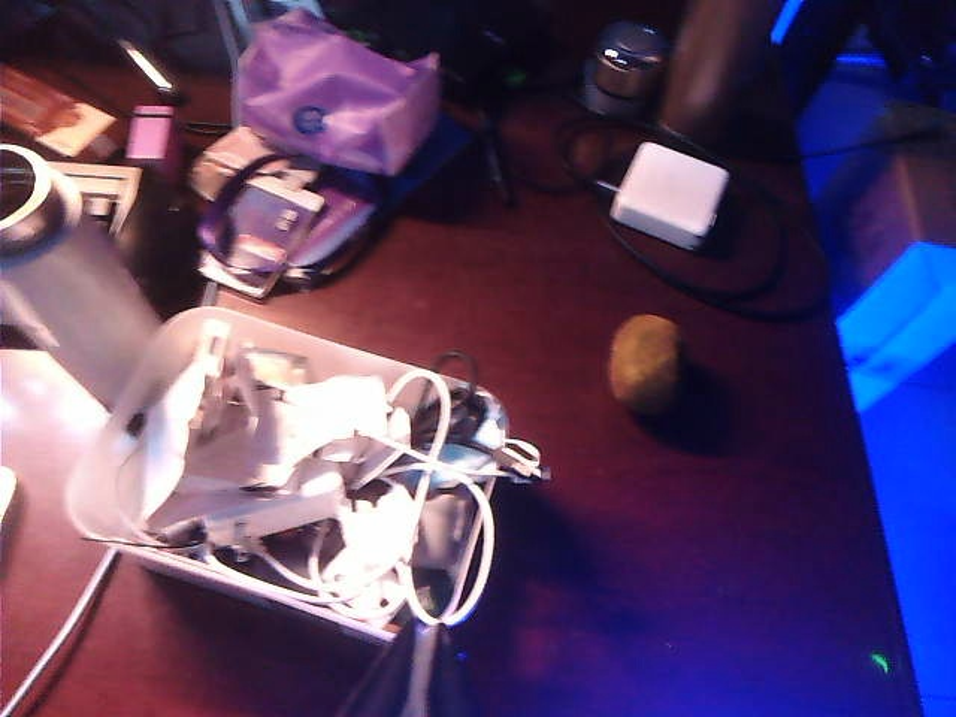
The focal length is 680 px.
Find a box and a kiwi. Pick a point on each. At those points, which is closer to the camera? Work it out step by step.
Box: pixel (111, 448), depth ≈ 39.8 cm
Kiwi: pixel (646, 363), depth ≈ 46.7 cm
Depths: 39.8 < 46.7
Closer: box
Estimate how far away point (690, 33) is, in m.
0.559
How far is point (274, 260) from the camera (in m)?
0.540
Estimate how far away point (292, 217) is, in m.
0.557
